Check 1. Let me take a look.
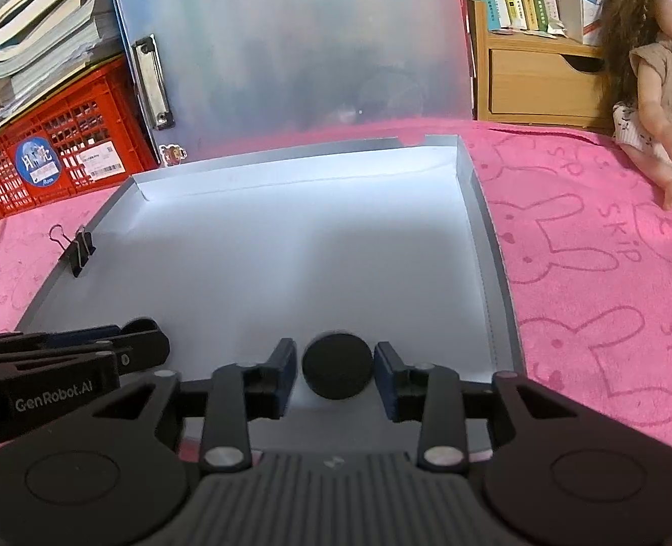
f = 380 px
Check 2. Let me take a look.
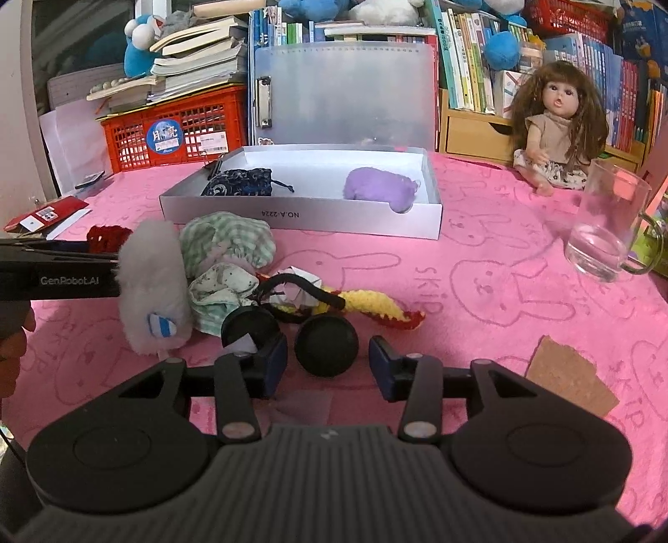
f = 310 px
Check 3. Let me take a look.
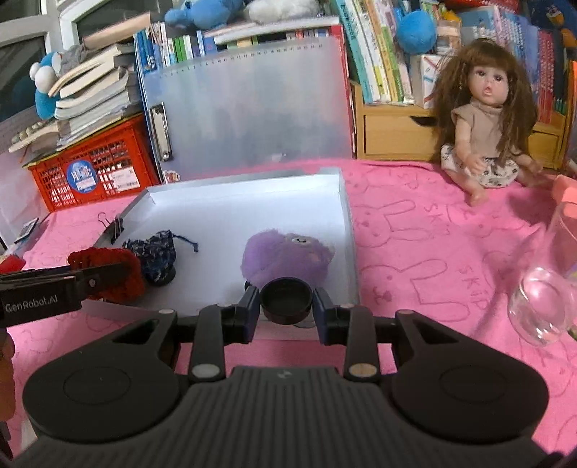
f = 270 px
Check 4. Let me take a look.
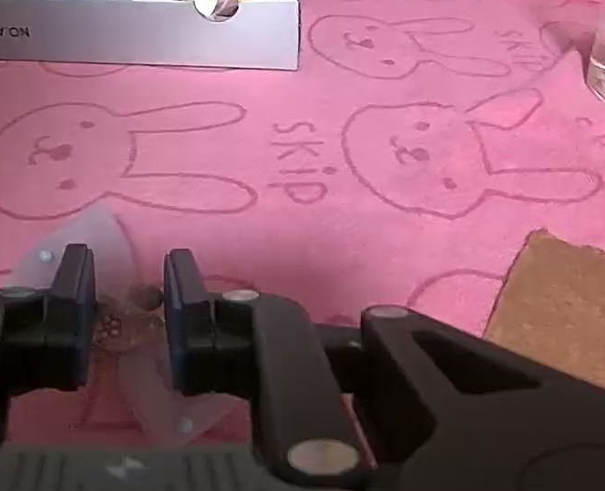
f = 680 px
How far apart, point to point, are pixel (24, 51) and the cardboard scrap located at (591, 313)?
271 mm
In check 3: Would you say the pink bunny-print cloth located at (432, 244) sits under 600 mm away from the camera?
yes
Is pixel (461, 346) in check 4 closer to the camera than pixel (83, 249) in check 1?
yes
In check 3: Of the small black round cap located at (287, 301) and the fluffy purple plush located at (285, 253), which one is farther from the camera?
the fluffy purple plush
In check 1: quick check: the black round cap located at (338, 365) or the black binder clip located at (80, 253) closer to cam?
the black round cap
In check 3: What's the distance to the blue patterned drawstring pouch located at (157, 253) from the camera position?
248 mm
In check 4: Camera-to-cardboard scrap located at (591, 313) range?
202 mm
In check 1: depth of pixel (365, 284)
213 mm
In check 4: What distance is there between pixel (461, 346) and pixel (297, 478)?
34 mm
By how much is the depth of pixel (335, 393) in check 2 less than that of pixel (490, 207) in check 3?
131 mm
